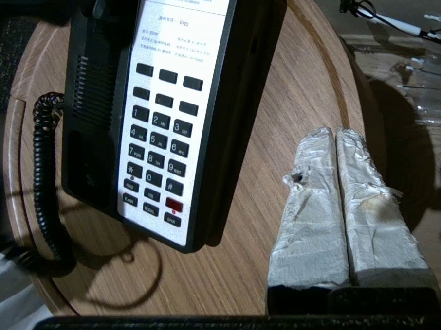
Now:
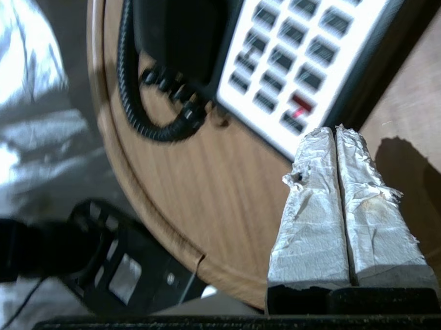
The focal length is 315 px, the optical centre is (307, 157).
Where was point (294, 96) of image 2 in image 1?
[168, 200]
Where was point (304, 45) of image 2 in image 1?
[163, 168]
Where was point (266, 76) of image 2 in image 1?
[145, 192]
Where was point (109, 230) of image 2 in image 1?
out of view
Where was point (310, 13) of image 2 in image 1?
[162, 148]
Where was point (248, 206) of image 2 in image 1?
[161, 295]
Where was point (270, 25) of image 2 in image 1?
[139, 158]
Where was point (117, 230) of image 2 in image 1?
out of view
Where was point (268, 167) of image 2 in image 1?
[170, 258]
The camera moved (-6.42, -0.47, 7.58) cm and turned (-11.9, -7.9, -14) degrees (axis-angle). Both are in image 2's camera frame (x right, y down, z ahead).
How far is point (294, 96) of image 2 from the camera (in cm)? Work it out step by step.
Match in image 1: (168, 200)
Lens distortion: small
With the camera's turn undone = (168, 200) rotated by (11.9, 7.9, 14) degrees = (218, 106)
Parallax in x = 218 - 294 = -76 px
Pixels from centre = 218 - 307 = -89 px
Depth = (focal length × move right - pixels from centre × move ahead) / parallax = (315 × (-6.42) - (-89) × 7.58) / (-76) = (-2022.3 - (-674.62)) / (-76) = -1347.68 / (-76) = 17.7 cm
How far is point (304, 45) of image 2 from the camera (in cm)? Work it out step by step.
Match in image 1: (163, 168)
Lens distortion: small
With the camera's turn undone = (163, 168) rotated by (11.9, 7.9, 14) degrees = (219, 74)
Parallax in x = 219 - 304 = -85 px
Pixels from centre = 219 - 307 = -88 px
Depth = (focal length × move right - pixels from centre × move ahead) / parallax = (315 × (-6.42) - (-88) × 7.58) / (-85) = (-2022.3 - (-667.04)) / (-85) = -1355.26 / (-85) = 15.9 cm
